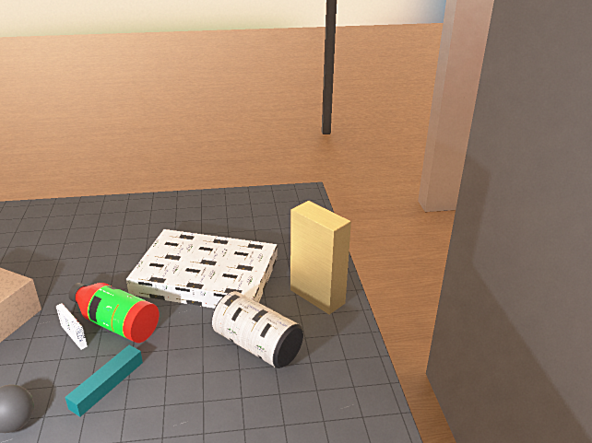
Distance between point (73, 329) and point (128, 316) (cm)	8 centimetres
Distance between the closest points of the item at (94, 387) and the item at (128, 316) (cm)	1 centimetre
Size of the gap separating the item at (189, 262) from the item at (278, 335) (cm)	1 centimetre
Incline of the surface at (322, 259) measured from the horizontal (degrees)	90 deg
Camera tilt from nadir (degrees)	58 deg
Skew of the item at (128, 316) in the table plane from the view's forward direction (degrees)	61 deg
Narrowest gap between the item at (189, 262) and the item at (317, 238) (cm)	4 centimetres
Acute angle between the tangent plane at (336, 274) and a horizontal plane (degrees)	90 deg
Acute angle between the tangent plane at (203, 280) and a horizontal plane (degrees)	0 deg
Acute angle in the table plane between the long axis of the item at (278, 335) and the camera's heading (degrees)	53 deg
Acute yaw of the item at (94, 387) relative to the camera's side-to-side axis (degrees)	58 deg
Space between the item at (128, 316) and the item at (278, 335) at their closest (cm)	9 centimetres
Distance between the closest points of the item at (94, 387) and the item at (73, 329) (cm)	7 centimetres
